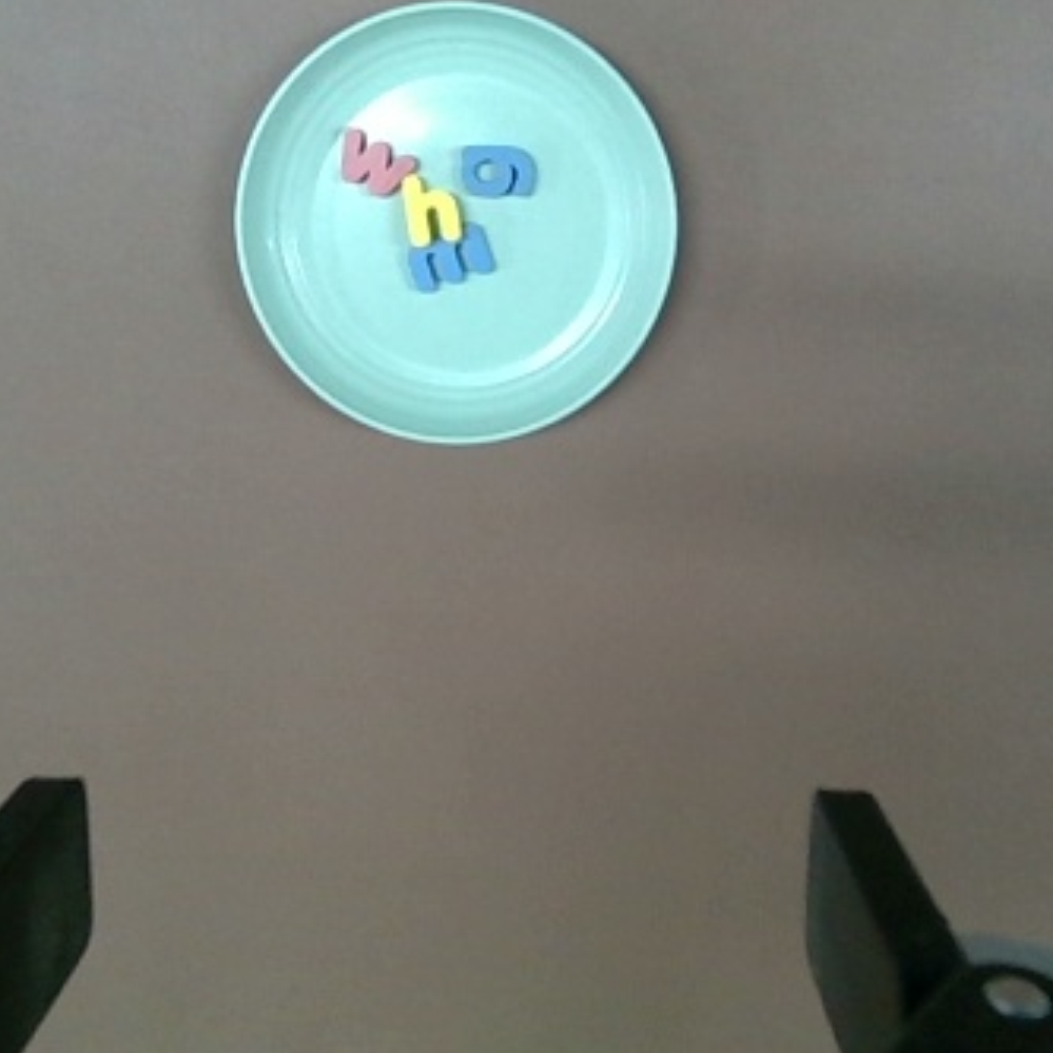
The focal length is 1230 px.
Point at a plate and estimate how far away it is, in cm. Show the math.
Location: (460, 216)
Edges: (235, 221), (675, 221)
Apparent span = 675 - 235 = 440 px
True span ≈ 19.9 cm
Distance from the camera = focal length · true span / apparent span = 1230 · 19.9 / 440 = 55.6 cm
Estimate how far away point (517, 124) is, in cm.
56.3
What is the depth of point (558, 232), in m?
0.573
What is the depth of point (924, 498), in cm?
60.7
